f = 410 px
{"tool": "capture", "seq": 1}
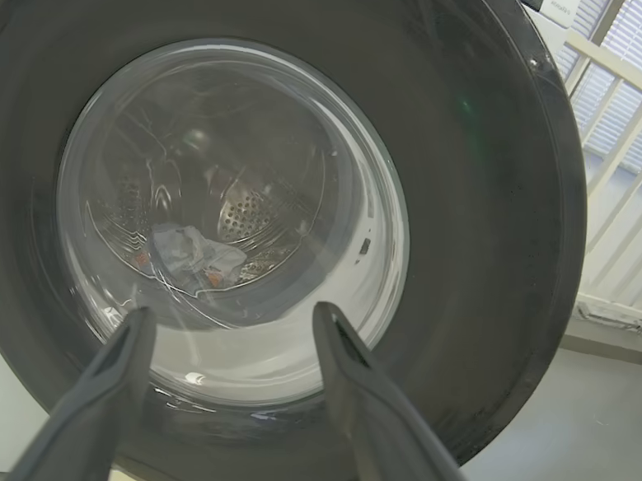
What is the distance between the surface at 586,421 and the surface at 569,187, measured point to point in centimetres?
122.7
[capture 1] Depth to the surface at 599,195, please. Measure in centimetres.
135.3
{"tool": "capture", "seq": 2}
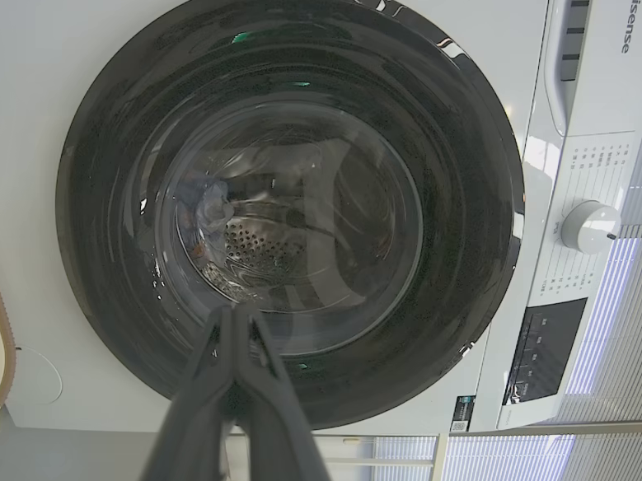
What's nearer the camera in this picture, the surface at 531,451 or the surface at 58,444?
surface at 58,444
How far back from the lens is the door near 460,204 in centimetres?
39.9
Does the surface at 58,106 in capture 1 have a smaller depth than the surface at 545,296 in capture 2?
Yes.
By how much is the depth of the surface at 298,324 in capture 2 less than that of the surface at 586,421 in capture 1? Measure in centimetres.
71.2
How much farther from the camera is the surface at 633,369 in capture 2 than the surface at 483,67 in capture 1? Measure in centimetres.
109.0
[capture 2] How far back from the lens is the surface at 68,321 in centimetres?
43.5
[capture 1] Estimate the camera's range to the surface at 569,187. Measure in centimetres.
23.4
